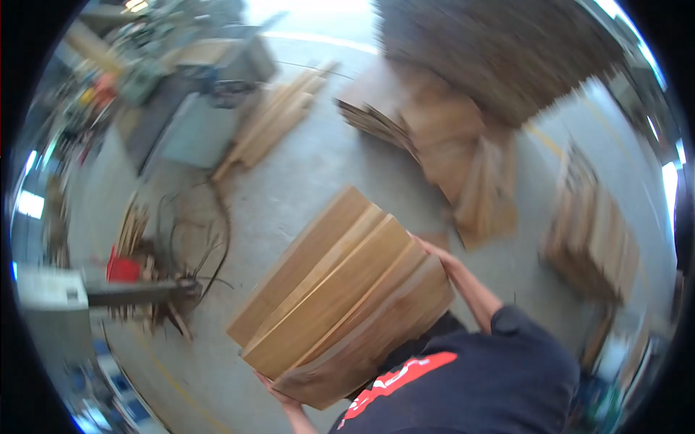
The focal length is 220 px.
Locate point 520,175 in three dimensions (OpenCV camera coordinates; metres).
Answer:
(1.071, -0.281, 1.091)

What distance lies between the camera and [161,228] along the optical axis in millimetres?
1499

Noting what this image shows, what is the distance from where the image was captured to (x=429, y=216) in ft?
4.801

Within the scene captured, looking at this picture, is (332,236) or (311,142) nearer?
(332,236)

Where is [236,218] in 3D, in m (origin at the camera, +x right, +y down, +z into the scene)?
(-0.845, -0.010, 1.479)

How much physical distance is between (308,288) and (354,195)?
0.232m

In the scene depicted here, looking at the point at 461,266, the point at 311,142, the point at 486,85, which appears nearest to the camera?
the point at 461,266

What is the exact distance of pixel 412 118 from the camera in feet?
3.598

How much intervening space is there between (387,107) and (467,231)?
842 mm

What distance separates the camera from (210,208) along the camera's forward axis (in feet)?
4.956

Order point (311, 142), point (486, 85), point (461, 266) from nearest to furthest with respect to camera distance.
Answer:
point (461, 266) → point (486, 85) → point (311, 142)

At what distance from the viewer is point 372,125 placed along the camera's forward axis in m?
1.167

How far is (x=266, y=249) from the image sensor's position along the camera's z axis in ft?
4.726

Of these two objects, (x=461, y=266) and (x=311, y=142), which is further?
(x=311, y=142)

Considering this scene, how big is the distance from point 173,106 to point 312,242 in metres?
0.951

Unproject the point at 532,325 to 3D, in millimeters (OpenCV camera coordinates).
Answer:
(250, 146, 204)

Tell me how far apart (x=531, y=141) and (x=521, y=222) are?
1.760 ft

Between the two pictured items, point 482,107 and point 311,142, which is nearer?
point 482,107

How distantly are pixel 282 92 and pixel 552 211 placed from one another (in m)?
2.221

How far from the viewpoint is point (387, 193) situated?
1497 mm

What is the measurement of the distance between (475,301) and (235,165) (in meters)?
1.742

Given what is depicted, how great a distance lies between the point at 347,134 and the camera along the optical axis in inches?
58.62

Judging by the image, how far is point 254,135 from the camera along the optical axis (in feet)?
4.925
